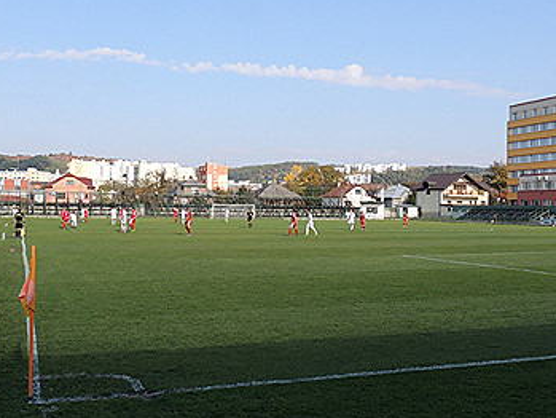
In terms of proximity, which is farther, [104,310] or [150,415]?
[104,310]

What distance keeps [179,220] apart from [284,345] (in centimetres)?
6510

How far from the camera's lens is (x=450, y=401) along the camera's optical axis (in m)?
6.49

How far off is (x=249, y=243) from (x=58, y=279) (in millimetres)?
17334

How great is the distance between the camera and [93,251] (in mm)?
26548

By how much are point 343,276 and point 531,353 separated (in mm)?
9519

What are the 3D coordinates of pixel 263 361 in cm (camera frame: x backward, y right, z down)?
(-809, -16, 175)

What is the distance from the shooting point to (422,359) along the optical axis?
8.24 m

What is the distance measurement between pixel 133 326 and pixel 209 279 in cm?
661

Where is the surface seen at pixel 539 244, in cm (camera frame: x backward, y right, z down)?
(-3341, 1250, 172)

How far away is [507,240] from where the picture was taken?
37971 mm

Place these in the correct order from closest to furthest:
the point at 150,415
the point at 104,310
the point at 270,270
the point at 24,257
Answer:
the point at 150,415, the point at 104,310, the point at 270,270, the point at 24,257

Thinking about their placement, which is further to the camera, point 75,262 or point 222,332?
point 75,262

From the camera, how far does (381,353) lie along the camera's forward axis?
8585mm

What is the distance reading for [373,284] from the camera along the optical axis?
16.2 m

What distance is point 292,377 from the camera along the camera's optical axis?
7369 millimetres

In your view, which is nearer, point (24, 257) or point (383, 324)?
point (383, 324)

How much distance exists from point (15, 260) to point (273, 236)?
66.6ft

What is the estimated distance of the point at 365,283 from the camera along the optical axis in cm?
1654

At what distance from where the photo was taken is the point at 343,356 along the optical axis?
8.41 m

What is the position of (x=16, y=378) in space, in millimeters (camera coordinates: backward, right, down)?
(-7288, -2704, 1756)

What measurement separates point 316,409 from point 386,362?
2058mm

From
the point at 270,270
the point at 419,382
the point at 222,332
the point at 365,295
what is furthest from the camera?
the point at 270,270
